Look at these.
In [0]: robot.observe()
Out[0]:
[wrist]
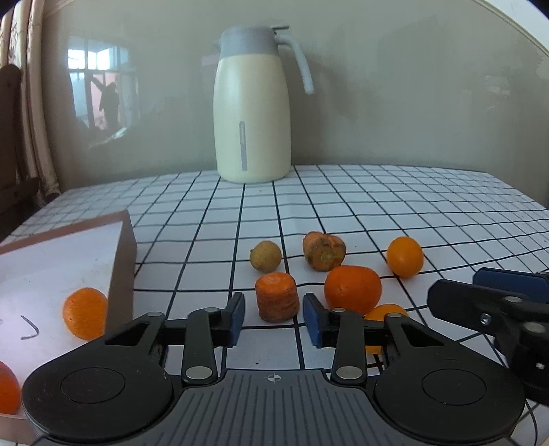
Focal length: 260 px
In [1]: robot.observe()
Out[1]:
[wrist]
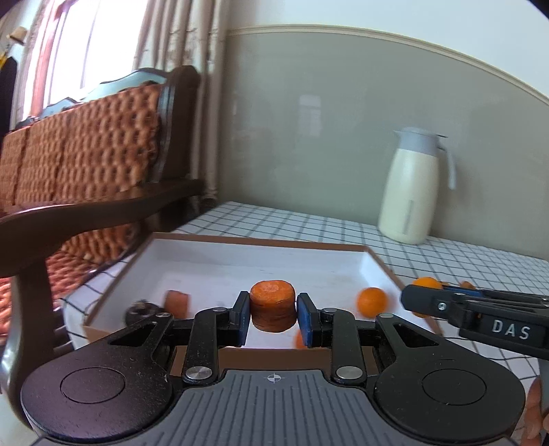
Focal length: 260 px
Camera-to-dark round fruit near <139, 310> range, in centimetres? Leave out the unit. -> 21.7
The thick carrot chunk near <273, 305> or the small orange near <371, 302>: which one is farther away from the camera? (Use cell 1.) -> small orange
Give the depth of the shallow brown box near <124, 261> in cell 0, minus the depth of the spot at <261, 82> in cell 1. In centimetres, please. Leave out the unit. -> -46.5
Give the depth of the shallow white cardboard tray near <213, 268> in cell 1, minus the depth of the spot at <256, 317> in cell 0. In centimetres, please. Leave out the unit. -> 19.3
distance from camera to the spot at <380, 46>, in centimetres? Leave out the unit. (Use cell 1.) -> 52.8
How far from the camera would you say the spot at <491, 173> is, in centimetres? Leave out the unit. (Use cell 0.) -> 56.0
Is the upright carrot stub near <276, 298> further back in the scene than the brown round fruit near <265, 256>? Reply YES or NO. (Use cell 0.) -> NO
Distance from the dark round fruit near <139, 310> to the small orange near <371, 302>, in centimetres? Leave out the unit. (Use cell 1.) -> 25.3
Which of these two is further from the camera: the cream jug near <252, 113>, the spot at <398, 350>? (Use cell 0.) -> cream jug near <252, 113>
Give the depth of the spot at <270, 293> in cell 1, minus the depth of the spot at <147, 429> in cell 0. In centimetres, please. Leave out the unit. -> 10.1
